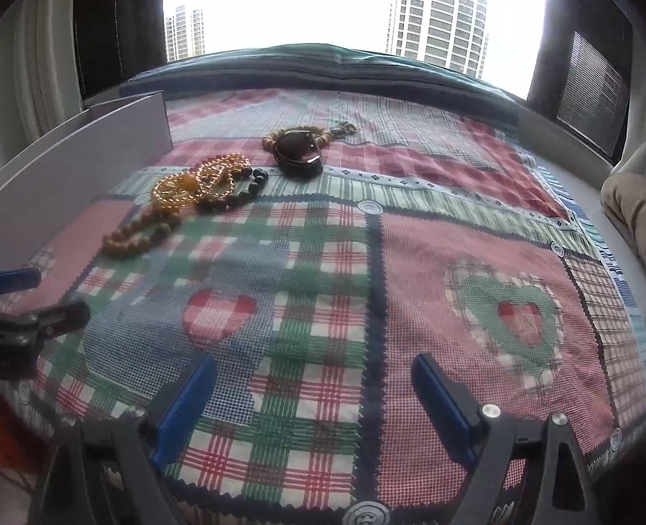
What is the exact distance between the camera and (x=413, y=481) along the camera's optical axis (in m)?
0.10

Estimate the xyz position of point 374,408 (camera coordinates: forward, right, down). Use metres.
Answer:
(0.126, 0.028, 0.077)

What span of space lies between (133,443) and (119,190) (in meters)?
0.33

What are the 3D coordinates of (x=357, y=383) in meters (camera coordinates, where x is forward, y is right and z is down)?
(0.136, 0.019, 0.065)

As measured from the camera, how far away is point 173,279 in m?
0.17

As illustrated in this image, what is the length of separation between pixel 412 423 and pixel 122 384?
0.17 metres

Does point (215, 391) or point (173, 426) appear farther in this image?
point (215, 391)

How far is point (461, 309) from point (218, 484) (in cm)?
18.4

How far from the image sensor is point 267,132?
0.39 m

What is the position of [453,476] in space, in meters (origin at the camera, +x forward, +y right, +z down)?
(0.096, 0.071, 0.111)

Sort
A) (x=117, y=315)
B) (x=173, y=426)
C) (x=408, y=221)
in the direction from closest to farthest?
(x=173, y=426) < (x=117, y=315) < (x=408, y=221)

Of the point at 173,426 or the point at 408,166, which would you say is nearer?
the point at 173,426

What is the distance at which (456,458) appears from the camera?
6.0cm

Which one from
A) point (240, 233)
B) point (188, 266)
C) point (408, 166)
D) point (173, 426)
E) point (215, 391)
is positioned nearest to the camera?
point (173, 426)

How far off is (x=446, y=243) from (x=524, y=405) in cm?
14.7

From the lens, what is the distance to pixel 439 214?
24.8 centimetres

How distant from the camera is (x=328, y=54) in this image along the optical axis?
0.53m

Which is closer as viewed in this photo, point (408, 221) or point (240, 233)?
point (240, 233)

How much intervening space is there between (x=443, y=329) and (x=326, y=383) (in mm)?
83

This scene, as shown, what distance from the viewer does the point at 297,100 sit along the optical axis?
20.14 inches

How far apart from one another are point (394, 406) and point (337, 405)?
0.03 metres

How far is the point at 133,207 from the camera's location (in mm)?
240

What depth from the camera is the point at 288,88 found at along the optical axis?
22.57 inches
